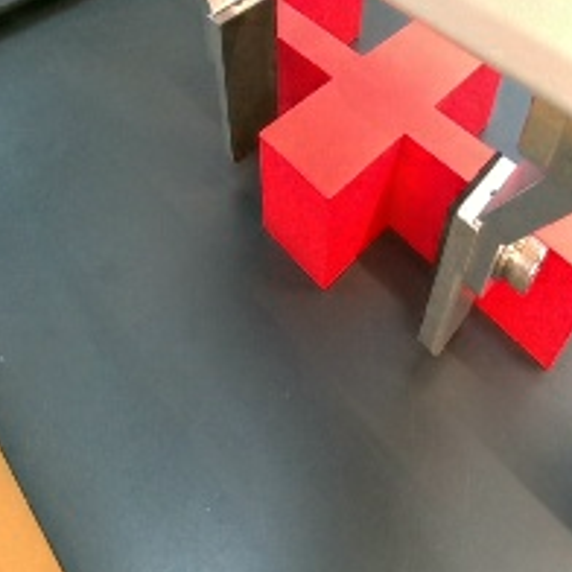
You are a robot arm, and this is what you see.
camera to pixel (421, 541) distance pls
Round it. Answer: 0.11 meters
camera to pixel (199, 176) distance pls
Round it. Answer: 0.17 meters
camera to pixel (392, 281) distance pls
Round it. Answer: 0.15 meters
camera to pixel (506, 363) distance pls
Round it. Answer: 0.13 meters
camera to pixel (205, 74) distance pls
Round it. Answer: 0.21 meters
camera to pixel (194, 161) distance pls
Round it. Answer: 0.18 meters
